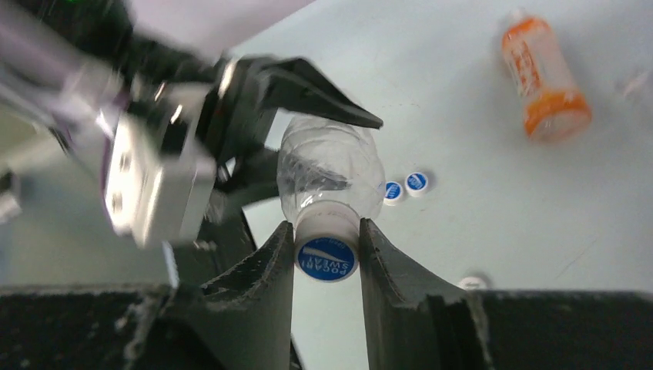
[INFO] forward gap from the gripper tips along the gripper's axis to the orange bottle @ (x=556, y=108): 22.4 centimeters
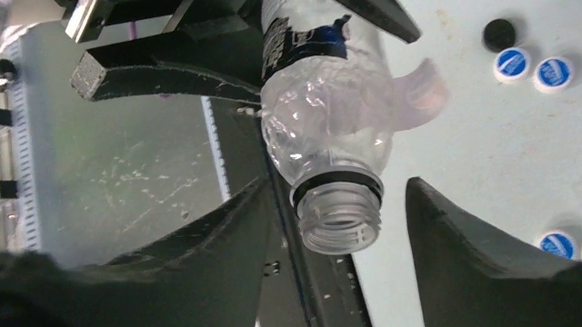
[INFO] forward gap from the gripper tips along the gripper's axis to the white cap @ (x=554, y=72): 17.2 centimeters
